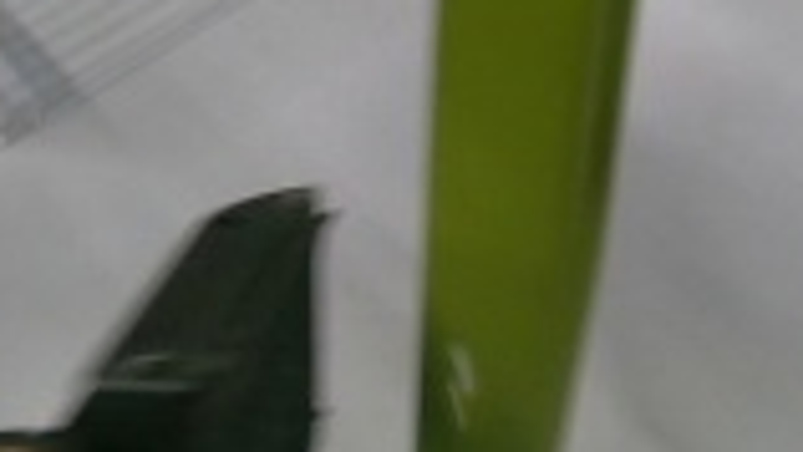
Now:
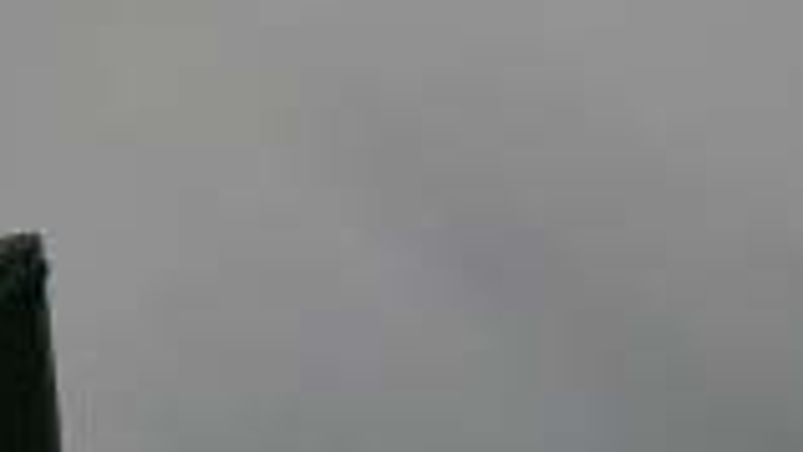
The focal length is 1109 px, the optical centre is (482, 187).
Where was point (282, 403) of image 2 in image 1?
out of view
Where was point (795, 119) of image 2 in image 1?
out of view
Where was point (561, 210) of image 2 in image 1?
out of view
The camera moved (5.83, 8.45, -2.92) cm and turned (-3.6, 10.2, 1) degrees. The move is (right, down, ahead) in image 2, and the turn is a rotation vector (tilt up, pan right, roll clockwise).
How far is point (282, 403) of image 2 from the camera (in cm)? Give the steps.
Same point in image 1: out of view, so can't triangulate
Depth ≈ 16.1 cm
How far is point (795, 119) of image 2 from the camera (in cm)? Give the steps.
Same point in image 1: out of view, so can't triangulate
Depth ≈ 19.0 cm
